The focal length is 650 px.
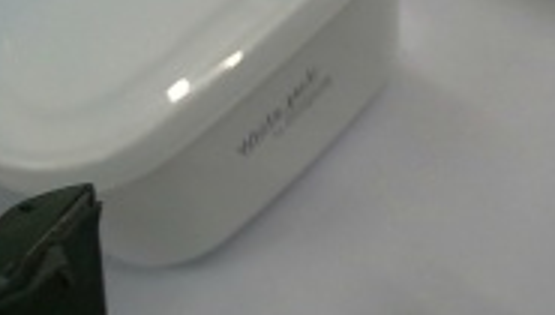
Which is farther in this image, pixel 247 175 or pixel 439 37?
pixel 439 37

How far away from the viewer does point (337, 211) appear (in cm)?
17.3

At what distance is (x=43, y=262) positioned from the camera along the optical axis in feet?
0.252

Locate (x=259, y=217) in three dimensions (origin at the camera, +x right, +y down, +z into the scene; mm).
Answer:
(-5, 16, 177)

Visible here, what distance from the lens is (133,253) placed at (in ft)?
0.549

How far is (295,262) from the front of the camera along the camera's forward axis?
0.552ft

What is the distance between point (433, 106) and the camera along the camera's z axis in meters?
0.184

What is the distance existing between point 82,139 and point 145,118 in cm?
1.2

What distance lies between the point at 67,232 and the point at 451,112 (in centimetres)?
12.6

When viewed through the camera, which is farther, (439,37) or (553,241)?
(439,37)

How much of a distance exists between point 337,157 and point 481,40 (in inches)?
2.23

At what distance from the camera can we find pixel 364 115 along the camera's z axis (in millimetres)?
186

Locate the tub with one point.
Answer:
(118, 4)

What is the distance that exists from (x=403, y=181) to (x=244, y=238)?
1.78 inches

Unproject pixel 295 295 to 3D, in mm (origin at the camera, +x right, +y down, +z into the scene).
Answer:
(5, 35, 164)

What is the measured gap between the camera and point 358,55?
0.167m

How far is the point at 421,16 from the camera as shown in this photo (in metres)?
0.200
